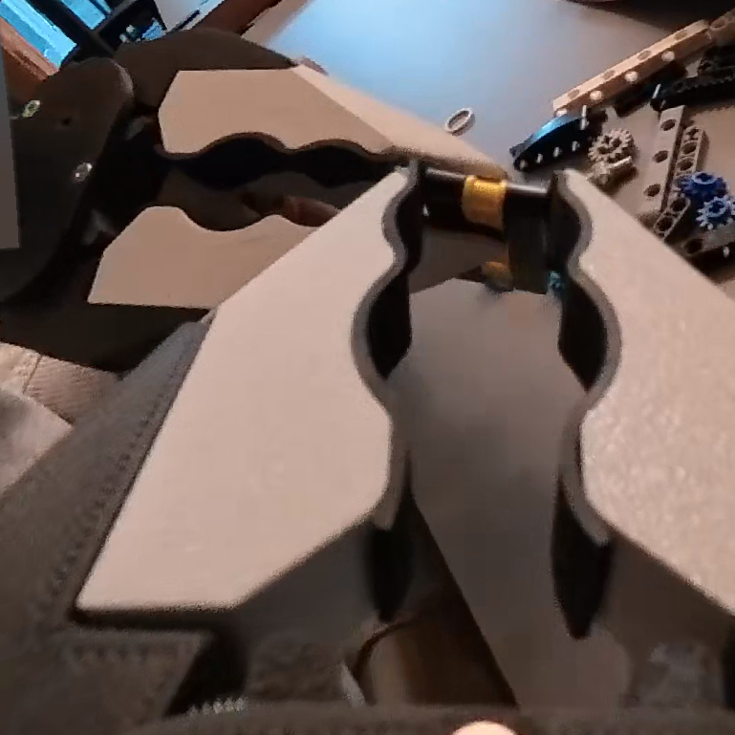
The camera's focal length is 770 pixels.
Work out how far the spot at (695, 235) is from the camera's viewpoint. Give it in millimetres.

around 222 millimetres

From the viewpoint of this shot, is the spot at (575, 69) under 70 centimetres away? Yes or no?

yes

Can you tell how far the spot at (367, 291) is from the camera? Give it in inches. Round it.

around 4 inches

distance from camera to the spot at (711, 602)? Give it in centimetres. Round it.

around 6 centimetres

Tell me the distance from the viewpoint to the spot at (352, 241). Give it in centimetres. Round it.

around 11 centimetres

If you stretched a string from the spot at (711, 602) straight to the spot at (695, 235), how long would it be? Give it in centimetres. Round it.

around 18 centimetres

